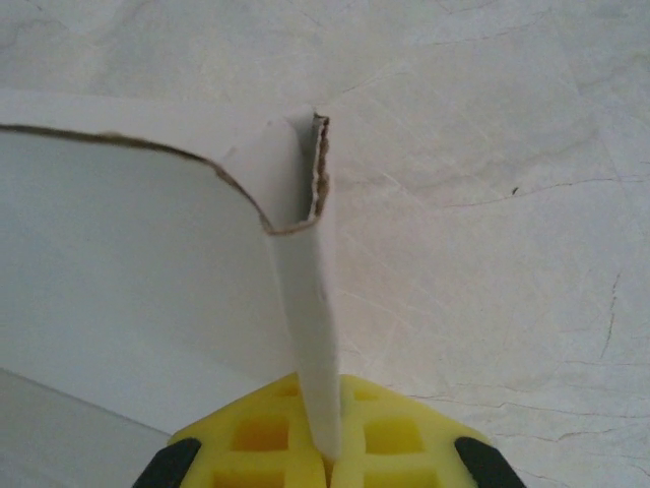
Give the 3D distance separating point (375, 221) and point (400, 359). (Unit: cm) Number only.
7.1
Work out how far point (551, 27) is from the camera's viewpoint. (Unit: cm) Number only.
18.0
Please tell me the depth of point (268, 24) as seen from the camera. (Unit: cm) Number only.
18.6
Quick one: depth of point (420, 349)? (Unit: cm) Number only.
20.0
